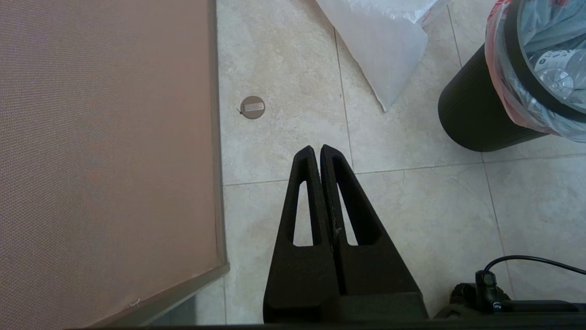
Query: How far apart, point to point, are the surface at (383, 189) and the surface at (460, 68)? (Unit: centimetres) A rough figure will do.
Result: 38 centimetres
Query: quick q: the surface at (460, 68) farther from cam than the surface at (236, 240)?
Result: yes
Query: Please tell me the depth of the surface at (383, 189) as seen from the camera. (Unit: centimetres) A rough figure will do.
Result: 67 centimetres
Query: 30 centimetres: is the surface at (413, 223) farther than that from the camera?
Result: yes
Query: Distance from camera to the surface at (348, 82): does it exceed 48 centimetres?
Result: yes
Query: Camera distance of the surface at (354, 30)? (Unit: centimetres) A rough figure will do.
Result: 67 centimetres
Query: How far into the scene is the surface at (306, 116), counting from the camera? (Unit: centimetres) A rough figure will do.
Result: 70 centimetres
